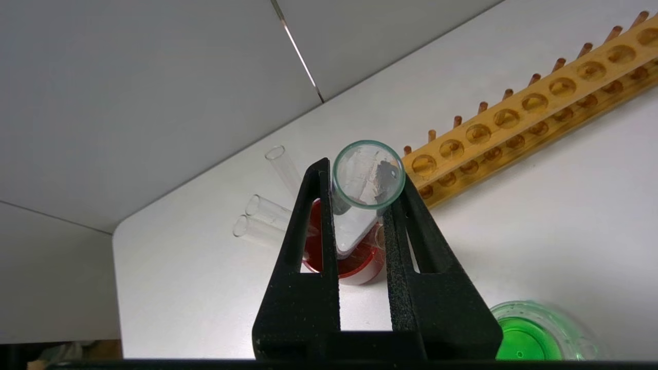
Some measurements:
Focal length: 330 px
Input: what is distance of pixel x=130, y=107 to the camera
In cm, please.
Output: Roughly 37 cm.
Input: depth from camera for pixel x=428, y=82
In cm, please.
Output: 45 cm, roughly.
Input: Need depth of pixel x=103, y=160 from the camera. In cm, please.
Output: That's 42 cm.
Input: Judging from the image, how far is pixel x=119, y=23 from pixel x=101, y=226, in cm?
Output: Looks like 35 cm.
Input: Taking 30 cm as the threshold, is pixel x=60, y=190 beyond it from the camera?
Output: Yes
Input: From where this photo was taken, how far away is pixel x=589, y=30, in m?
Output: About 0.41 m from the camera.
